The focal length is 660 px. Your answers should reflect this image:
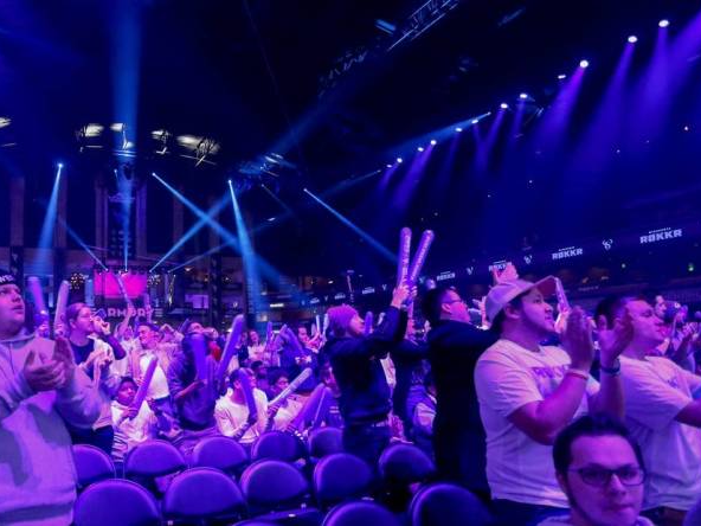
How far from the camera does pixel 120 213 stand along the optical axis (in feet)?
79.5

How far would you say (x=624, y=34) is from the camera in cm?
1177

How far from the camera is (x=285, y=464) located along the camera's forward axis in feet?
15.4

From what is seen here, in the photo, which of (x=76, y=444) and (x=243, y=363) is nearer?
(x=76, y=444)

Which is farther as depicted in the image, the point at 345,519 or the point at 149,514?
the point at 149,514

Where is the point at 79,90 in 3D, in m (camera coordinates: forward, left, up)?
(18.32, 7.64, 4.86)

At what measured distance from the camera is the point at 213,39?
1472cm

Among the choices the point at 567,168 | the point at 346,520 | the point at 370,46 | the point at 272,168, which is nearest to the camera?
the point at 346,520

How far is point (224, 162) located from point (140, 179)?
142 inches

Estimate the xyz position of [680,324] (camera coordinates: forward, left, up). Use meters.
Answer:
(7.03, -3.46, -0.64)

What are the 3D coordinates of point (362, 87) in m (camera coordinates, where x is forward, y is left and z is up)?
(15.23, -0.28, 4.07)

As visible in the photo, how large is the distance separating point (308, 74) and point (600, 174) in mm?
7833

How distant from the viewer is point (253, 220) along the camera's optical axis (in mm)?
27320

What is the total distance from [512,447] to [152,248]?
24.9 metres

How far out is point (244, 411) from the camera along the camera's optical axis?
6.65 metres

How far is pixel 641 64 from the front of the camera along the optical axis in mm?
13615

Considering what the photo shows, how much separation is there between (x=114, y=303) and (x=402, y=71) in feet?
43.4

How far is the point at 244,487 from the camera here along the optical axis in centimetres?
450

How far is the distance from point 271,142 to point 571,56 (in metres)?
10.2

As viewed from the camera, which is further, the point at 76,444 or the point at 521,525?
the point at 76,444

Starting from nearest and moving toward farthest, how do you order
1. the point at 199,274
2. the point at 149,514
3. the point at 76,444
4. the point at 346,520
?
the point at 346,520 → the point at 149,514 → the point at 76,444 → the point at 199,274

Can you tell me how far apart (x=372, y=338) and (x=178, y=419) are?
3.05 m

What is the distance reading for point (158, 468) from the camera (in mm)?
5202
